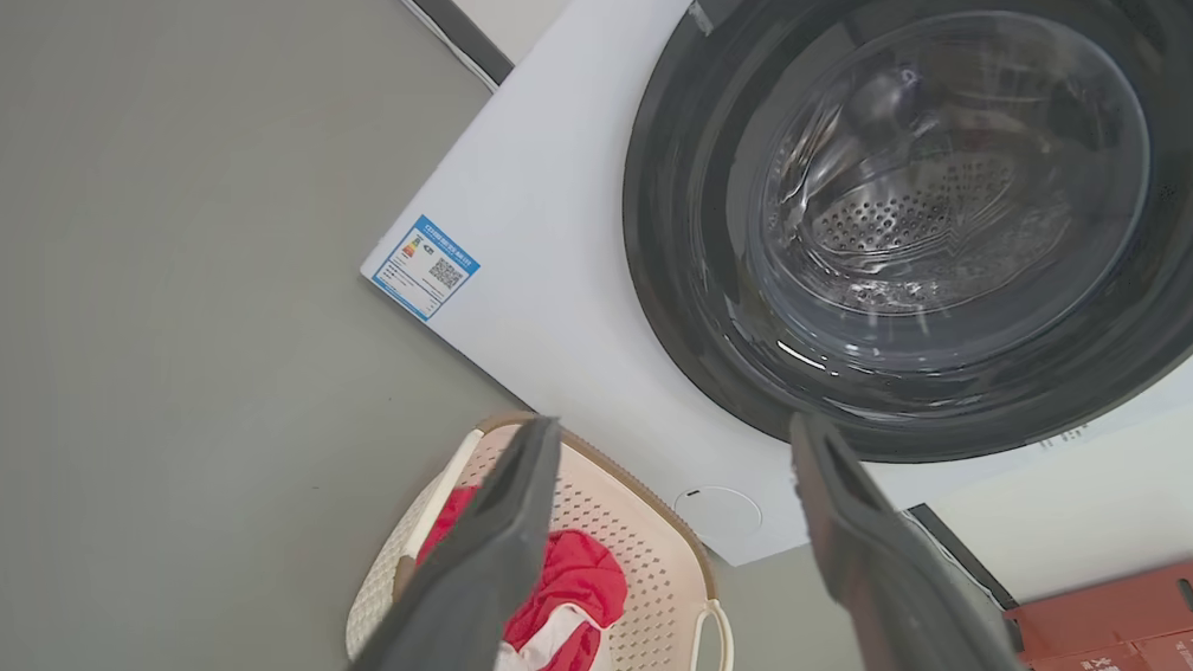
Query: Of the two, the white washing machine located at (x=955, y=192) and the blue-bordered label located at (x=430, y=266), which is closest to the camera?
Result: The white washing machine is nearer the lens.
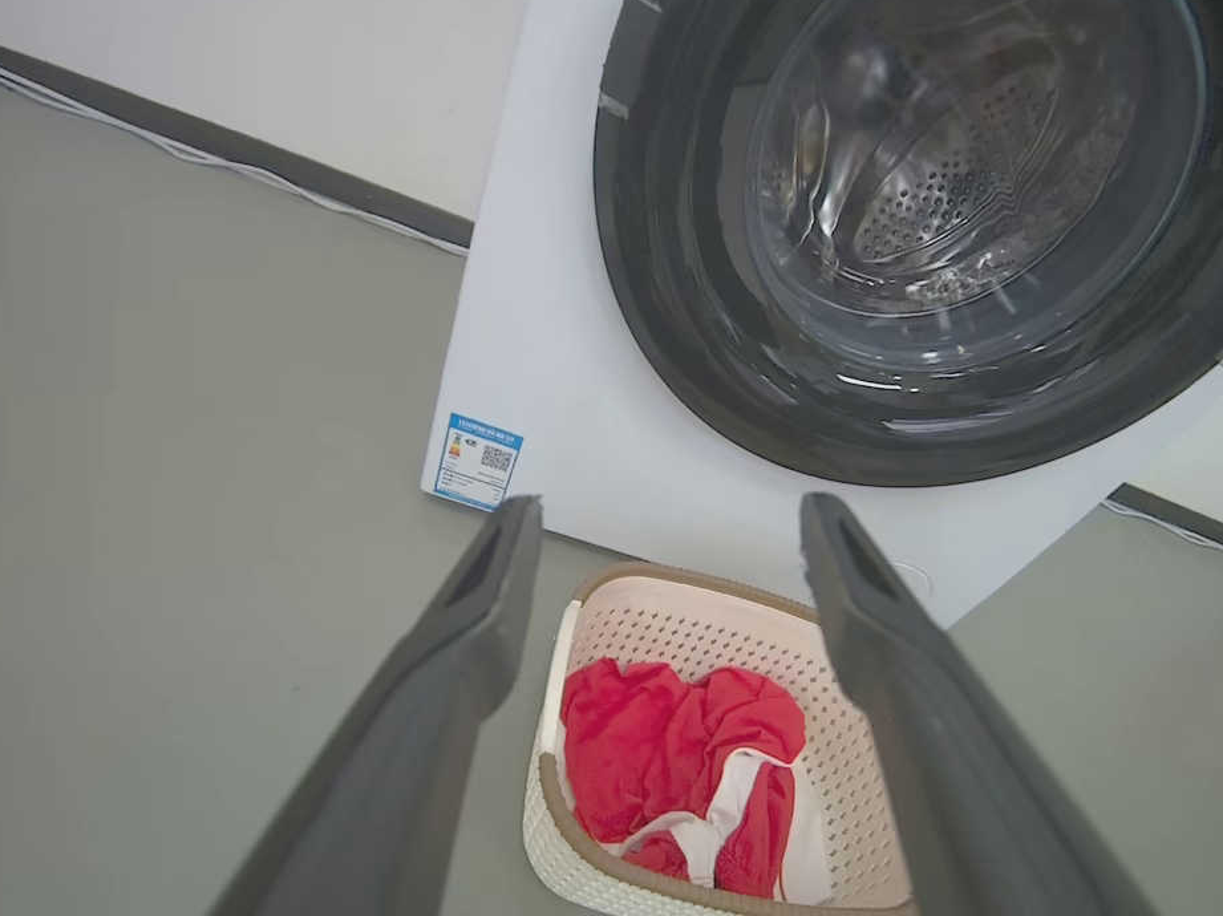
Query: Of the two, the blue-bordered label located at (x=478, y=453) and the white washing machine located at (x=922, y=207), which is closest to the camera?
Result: The white washing machine is nearer the lens.
